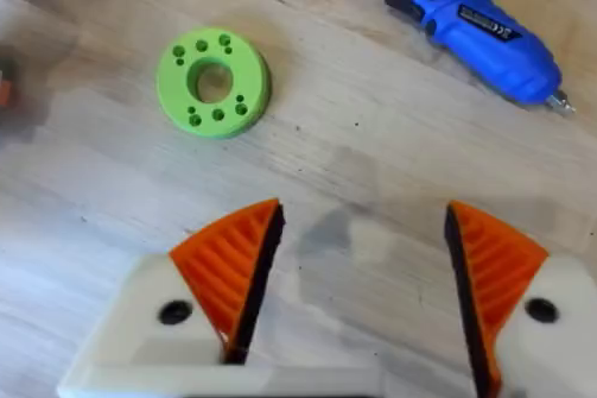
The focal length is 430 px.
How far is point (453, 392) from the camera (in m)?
0.363
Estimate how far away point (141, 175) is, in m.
0.370
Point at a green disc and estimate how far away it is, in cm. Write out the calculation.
Pixel: (210, 46)
Edge pixels: (172, 43), (252, 123)
Size in the image = √((252 − 172)² + (123 − 43)²) = 113 px
Actual size ≈ 9.1 cm
Distance = focal length × actual size ÷ size in the image = 430 × 9.1 ÷ 113 = 34.6 cm
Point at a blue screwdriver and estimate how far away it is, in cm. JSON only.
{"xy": [467, 25], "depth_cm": 32.5}
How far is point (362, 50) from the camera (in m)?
0.368
